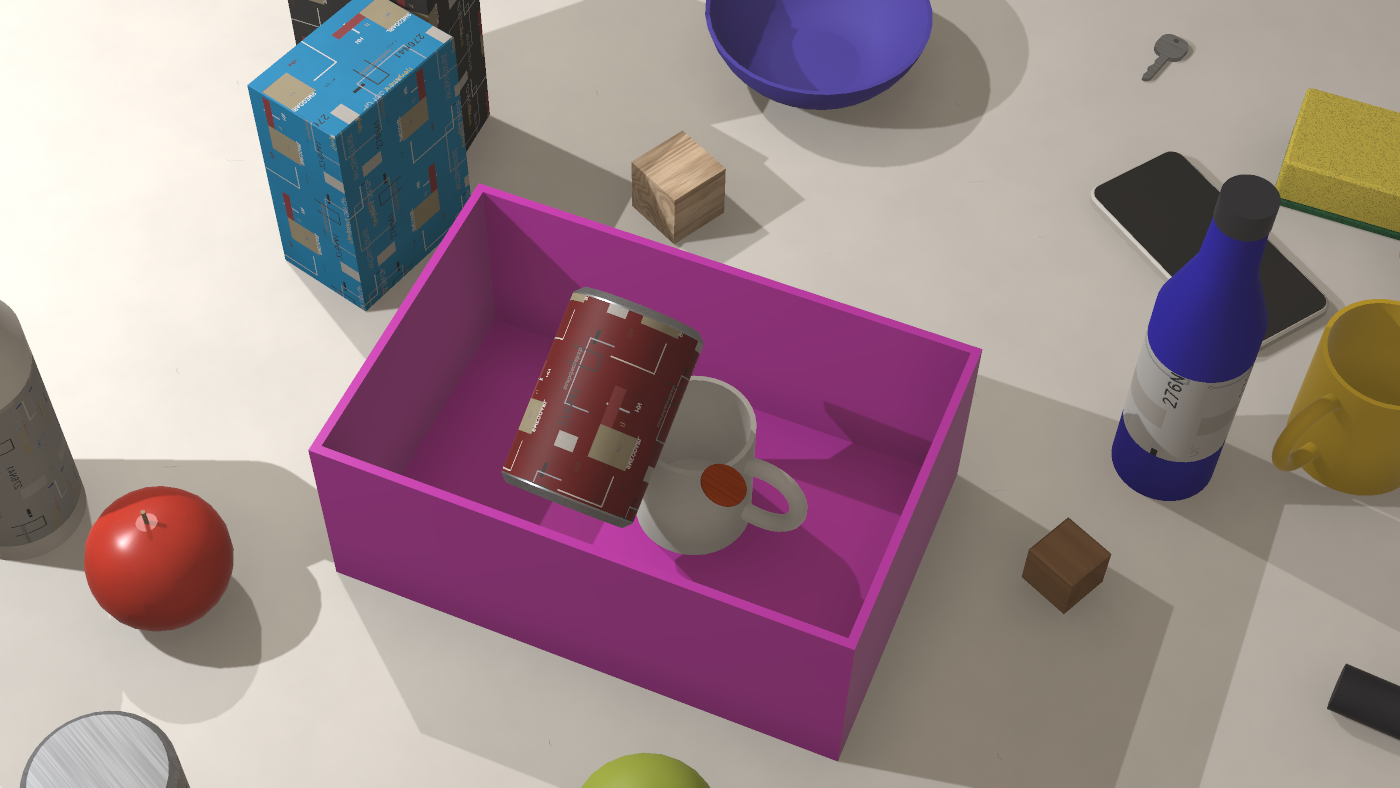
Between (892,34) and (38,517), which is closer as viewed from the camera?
(38,517)

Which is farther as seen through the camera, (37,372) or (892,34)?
(892,34)

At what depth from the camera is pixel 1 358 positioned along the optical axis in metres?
1.086

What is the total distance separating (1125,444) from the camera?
1.227 m

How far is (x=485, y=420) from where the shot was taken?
1261 millimetres

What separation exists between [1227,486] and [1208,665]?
4.78 inches

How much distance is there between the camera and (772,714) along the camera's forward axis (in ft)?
3.693

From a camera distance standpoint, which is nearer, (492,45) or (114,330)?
(114,330)

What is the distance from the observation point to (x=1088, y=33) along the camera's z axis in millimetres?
1463

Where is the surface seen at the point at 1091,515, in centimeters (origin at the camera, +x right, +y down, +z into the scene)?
(22.5, 7.0, 123.2)

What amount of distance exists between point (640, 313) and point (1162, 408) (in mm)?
300

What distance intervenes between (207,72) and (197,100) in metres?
0.026

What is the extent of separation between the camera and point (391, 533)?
1139mm

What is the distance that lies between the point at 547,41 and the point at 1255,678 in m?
0.632

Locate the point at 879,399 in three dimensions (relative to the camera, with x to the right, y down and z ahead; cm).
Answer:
(10.2, 0.3, 121.3)

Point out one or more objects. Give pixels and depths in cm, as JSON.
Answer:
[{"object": "mug", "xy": [1341, 417], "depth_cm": 120.0}, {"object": "bottle", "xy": [1199, 351], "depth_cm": 112.7}]

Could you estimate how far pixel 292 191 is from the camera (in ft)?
4.143

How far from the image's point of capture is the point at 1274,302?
131.6 centimetres
